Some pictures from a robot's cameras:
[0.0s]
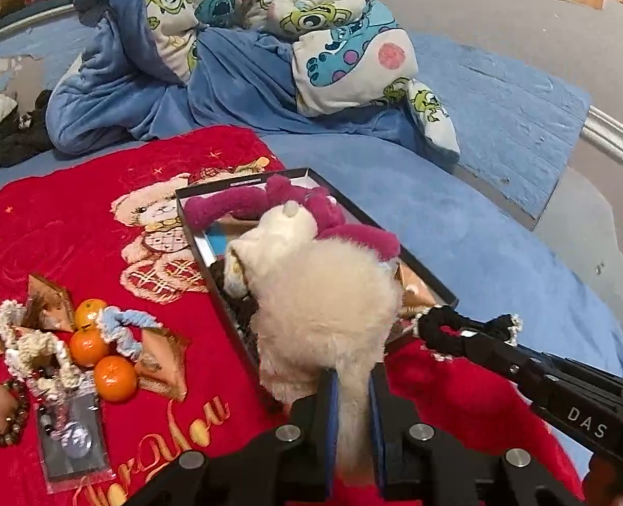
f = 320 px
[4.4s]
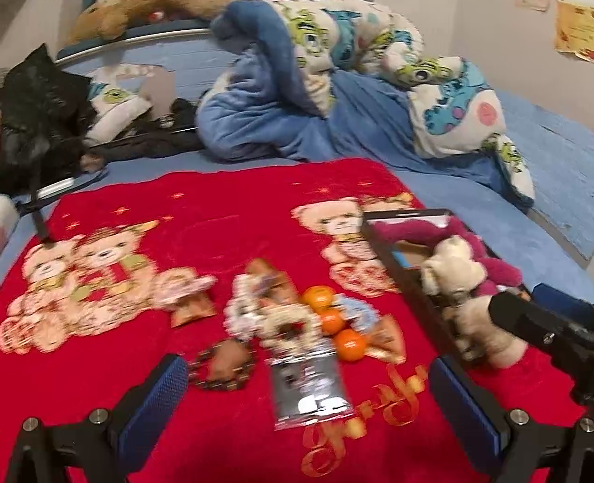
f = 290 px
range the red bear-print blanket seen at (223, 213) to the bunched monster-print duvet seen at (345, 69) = 78.8 centimetres
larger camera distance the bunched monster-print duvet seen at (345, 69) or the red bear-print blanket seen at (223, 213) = The bunched monster-print duvet
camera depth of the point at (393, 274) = 40.5 centimetres
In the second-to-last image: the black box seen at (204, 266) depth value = 29.2 centimetres
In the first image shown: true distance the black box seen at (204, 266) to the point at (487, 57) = 95.3 centimetres
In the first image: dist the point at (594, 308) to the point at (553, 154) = 43.3 centimetres
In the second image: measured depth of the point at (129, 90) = 98.3 centimetres
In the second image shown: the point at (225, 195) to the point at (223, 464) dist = 51.4 centimetres
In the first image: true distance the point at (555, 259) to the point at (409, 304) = 45.1 centimetres
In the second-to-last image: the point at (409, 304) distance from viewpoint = 29.4 centimetres
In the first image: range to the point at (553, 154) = 60.7 centimetres
